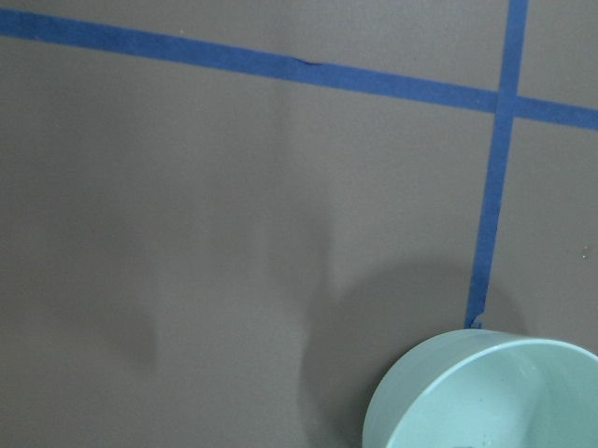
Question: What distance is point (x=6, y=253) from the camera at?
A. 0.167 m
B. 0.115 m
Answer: A

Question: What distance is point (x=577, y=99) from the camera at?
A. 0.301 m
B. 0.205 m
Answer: B

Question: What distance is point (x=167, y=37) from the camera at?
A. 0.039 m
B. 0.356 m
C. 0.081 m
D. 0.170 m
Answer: D

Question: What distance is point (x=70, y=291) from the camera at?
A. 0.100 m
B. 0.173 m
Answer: B

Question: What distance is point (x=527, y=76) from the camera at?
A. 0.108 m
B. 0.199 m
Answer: B

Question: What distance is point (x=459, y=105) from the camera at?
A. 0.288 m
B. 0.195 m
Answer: B

